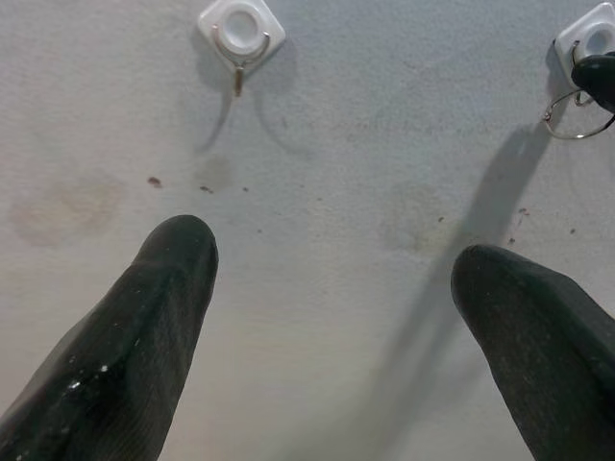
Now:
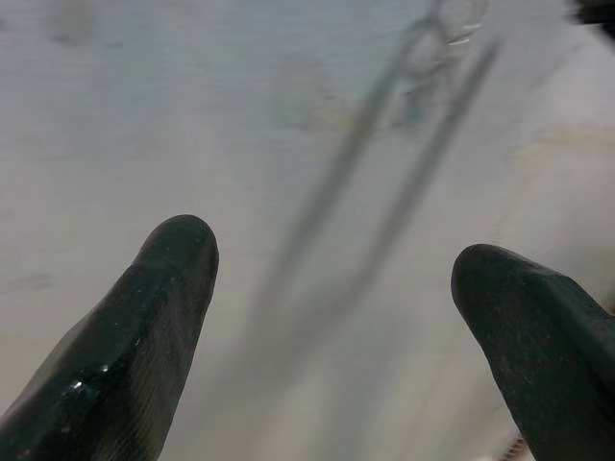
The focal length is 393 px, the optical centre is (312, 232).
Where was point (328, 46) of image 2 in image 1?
[434, 178]
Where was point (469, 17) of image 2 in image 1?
[588, 139]
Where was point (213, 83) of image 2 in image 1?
[324, 217]
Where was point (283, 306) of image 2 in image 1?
[388, 430]
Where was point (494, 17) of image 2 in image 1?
out of view
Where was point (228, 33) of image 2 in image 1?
[339, 175]
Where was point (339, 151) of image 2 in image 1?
[448, 273]
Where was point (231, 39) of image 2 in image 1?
[341, 180]
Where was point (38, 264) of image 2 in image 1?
hidden
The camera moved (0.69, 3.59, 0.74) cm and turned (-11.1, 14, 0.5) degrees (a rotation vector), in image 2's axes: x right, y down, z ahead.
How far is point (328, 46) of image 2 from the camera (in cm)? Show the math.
Same point in image 1: (434, 178)
Lens distortion: small
Corrected for the turn = (434, 178) rotated by (11.1, -14, -0.5) degrees = (336, 101)
Disparity in y = 101 - 46 = 55 px
Pixels from centre = 101 - 232 = -131 px
Depth = (focal length * move down - pixels from centre * move ahead) / disparity = (393 * 3.59 - (-131) * 0.74) / 55 = (1410.87 - (-96.94)) / 55 = 1507.81 / 55 = 27.4 cm
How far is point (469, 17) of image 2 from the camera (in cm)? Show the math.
Same point in image 1: (588, 139)
Lens distortion: small
Corrected for the turn = (588, 139) rotated by (11.1, -14, -0.5) degrees = (474, 70)
Disparity in y = 70 - 17 = 53 px
Pixels from centre = 70 - 232 = -162 px
Depth = (focal length * move down - pixels from centre * move ahead) / disparity = (393 * 3.59 - (-162) * 0.74) / 53 = (1410.87 - (-119.88)) / 53 = 1530.75 / 53 = 28.9 cm
